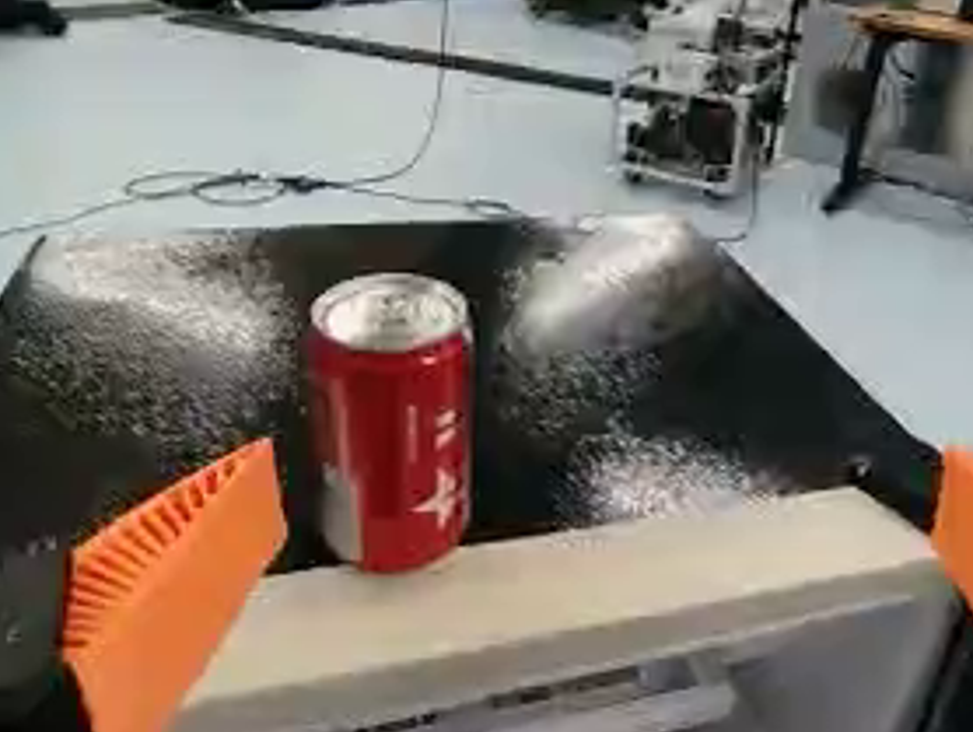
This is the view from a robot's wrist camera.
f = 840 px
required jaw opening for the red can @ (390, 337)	0.052 m.
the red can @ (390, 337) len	0.112 m.
